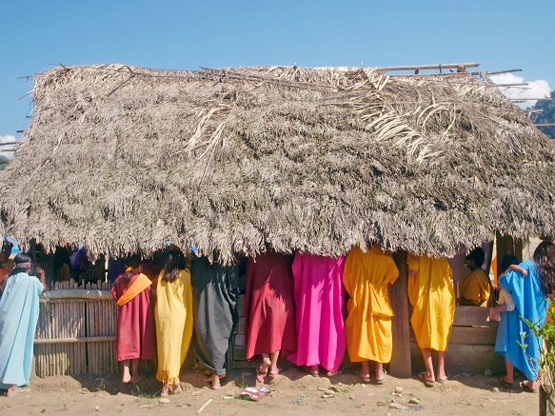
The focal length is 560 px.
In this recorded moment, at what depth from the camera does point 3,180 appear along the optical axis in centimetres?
714

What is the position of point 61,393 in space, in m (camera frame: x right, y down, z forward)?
(-2.45, 2.10, 6.40)

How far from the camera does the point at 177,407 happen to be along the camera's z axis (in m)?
5.85

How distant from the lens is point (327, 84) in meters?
8.82

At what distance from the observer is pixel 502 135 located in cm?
713

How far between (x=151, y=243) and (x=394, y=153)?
307 centimetres

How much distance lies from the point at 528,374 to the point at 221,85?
19.2ft

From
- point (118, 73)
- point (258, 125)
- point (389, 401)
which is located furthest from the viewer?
point (118, 73)

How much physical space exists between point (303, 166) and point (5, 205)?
3555mm

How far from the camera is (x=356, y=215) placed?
20.4 ft

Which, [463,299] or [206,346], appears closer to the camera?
[206,346]

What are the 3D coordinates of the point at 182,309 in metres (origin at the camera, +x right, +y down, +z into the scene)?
(-1.05, 1.13, 6.23)

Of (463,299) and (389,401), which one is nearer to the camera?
(389,401)

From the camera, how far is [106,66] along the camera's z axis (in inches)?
367

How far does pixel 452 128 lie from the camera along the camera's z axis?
7313 mm

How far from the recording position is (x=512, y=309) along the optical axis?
607 centimetres

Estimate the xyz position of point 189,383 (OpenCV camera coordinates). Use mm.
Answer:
(-997, 1995, 6421)

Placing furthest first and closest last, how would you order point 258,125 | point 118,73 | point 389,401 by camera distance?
point 118,73 > point 258,125 > point 389,401

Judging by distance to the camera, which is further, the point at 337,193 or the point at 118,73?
the point at 118,73

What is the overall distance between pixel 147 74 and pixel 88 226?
3.58 m

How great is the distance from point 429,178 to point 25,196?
15.8ft

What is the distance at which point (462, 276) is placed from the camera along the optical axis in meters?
8.99

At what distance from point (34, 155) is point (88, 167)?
0.92 m
